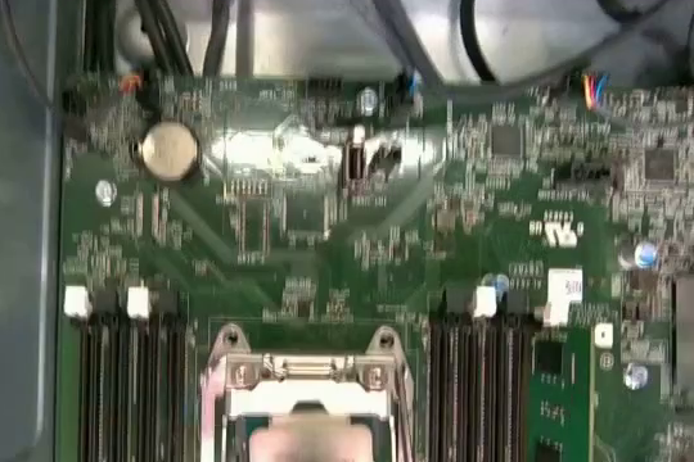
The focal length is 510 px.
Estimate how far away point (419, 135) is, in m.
0.187
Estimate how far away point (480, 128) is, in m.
0.187
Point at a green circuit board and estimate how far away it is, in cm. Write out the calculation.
Location: (338, 211)
Endpoints: (59, 339), (672, 349)
Size in pixels = √((672 - 59)² + (349 - 339)²) = 613 px
Actual size ≈ 22.3 cm
Distance from the camera = focal length · actual size / size in pixels = 510 · 22.3 / 613 = 18.6 cm
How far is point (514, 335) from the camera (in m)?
0.179
